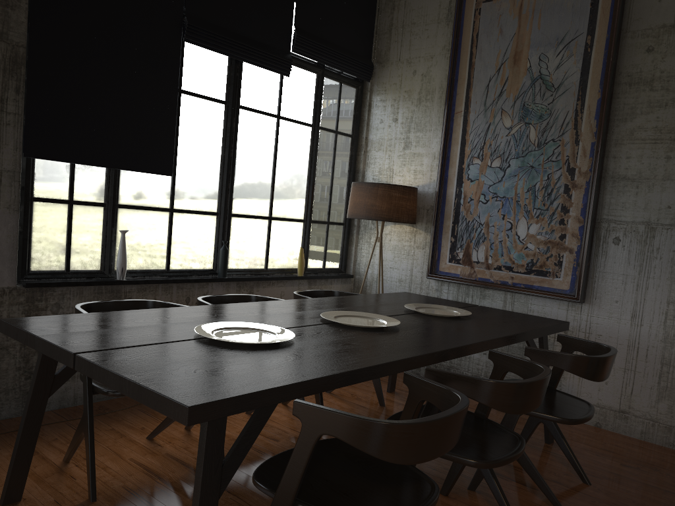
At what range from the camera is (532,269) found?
18.4 ft

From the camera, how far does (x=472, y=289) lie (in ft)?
20.0

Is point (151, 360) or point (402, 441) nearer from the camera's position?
point (402, 441)

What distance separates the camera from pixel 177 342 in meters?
2.82

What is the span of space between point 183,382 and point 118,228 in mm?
2983

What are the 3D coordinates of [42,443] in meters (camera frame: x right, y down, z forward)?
(-1.95, 1.14, 3.87)

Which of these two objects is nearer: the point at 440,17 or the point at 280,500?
the point at 280,500

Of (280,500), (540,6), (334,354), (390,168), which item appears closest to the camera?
(280,500)

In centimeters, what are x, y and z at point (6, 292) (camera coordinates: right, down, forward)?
(-233, 14, 412)

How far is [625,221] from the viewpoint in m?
5.12

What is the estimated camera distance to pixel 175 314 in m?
3.51

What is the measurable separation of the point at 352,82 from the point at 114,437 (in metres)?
4.60

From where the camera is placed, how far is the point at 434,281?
638cm

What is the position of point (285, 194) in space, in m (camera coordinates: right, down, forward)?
(-0.55, -0.82, 6.20)

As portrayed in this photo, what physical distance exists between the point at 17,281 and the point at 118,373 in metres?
2.52

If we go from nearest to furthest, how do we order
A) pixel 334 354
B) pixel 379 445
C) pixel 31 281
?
pixel 379 445 < pixel 334 354 < pixel 31 281

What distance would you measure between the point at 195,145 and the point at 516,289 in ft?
10.8

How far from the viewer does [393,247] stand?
265 inches

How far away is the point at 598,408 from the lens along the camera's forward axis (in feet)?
17.4

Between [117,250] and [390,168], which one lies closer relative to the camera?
[117,250]

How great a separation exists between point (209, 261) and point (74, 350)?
309 centimetres

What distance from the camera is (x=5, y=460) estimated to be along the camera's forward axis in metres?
3.58

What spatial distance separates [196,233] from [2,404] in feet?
6.87
